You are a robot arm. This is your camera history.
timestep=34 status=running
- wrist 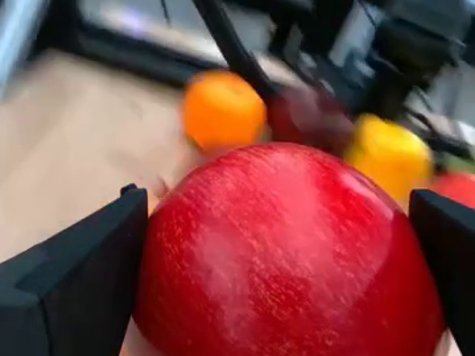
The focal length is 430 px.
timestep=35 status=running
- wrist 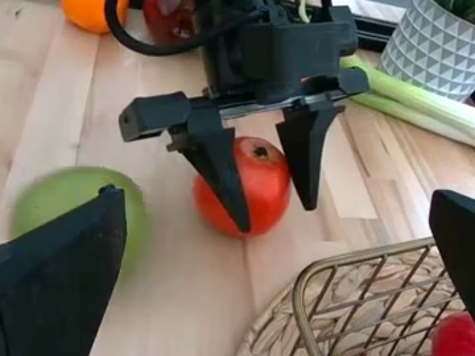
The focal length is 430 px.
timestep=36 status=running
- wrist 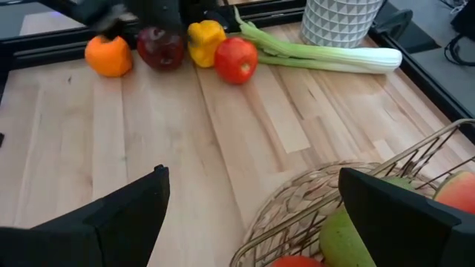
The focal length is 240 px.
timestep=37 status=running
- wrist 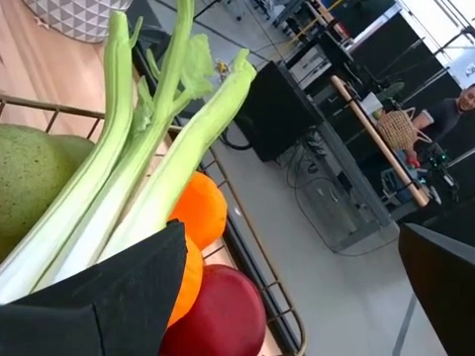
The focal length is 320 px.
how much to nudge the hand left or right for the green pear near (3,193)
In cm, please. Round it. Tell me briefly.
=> Probably 14 centimeters to the left.
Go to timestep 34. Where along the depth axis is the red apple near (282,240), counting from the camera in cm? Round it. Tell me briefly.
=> 8 centimeters from the camera.
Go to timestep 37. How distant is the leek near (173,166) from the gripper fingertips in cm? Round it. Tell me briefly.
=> Roughly 12 centimeters.
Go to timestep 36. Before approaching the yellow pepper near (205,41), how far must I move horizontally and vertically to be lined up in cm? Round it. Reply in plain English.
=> 6 centimeters to the left and 6 centimeters up to line up with the yellow pepper near (205,41).
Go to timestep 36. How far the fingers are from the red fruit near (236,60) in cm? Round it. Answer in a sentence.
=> Distance is 31 centimeters.
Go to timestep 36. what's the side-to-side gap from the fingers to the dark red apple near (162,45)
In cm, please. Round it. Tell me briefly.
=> 14 centimeters to the left, more or less.
